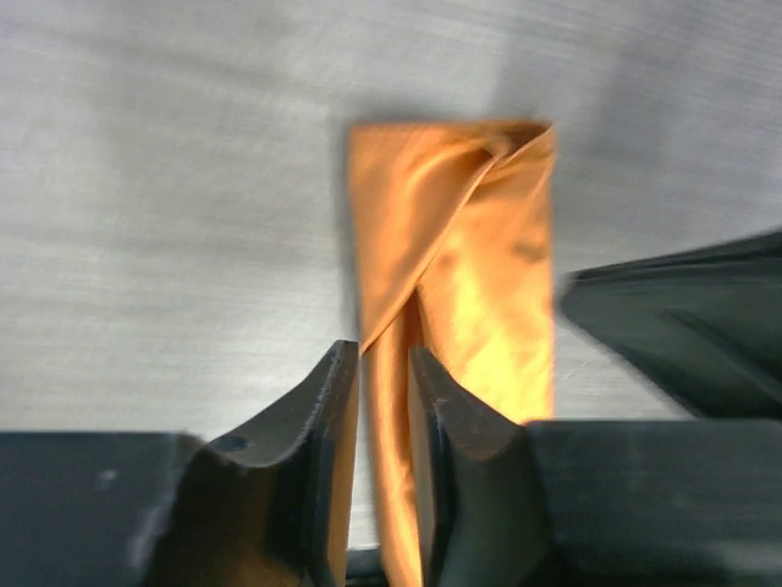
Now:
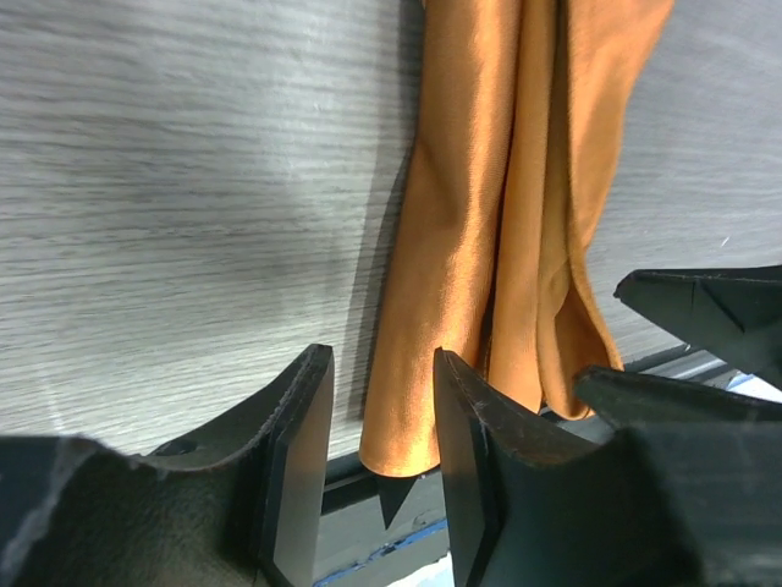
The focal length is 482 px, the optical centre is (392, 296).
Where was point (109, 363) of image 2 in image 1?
hidden
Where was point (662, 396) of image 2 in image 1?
moved
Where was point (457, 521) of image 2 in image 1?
on the gripper
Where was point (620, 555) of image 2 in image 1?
on the gripper
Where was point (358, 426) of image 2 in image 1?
hidden
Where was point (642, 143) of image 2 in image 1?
hidden
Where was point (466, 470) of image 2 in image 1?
on the gripper
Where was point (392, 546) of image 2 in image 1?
out of view
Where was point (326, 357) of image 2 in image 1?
on the gripper
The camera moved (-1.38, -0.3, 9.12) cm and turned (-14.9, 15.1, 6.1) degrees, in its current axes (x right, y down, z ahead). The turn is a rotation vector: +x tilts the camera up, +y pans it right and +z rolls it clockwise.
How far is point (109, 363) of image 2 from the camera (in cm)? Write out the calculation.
Match in image 1: hidden, so can't triangulate
Depth by eye ≈ 13.6 cm
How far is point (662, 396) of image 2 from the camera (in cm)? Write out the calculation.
Match in image 1: it moved, so can't triangulate
Depth by eye ≈ 13.9 cm
